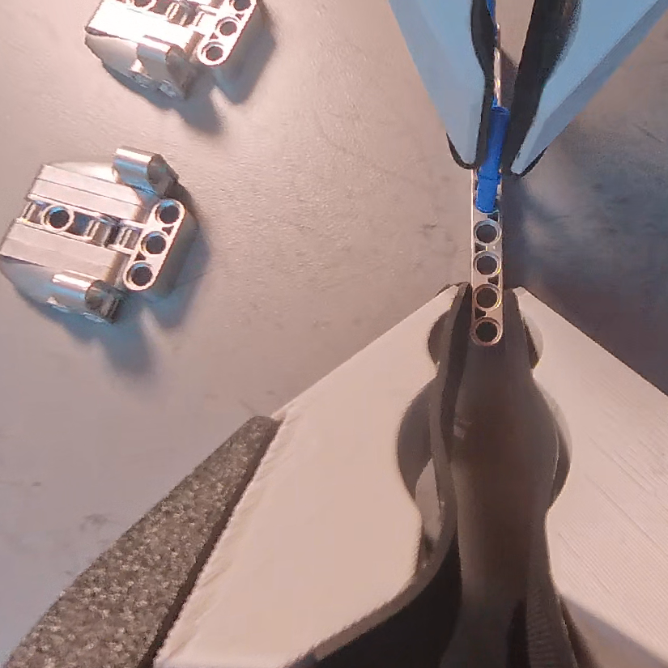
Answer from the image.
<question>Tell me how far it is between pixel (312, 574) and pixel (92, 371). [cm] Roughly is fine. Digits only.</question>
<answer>11</answer>
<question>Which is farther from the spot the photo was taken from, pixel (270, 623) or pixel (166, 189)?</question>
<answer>pixel (166, 189)</answer>
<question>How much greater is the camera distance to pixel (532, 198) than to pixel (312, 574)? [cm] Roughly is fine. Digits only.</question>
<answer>8</answer>
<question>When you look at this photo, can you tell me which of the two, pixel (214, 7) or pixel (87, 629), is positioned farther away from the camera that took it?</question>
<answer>pixel (214, 7)</answer>
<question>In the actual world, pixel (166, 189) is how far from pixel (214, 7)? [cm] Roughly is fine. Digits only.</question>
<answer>5</answer>
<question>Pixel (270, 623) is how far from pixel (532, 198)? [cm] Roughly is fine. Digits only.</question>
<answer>12</answer>
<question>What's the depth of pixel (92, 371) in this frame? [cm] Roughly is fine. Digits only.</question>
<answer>17</answer>
